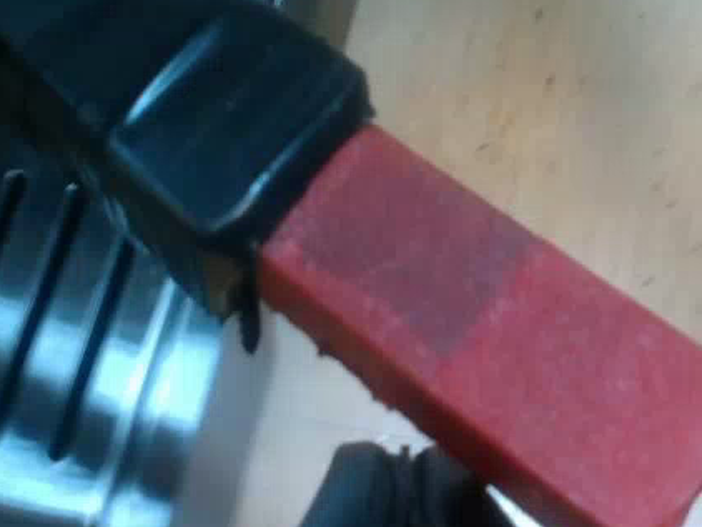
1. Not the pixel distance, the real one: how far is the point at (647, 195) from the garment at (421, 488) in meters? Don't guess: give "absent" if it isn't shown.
absent
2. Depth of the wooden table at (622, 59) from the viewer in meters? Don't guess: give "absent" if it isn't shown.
0.330 m.
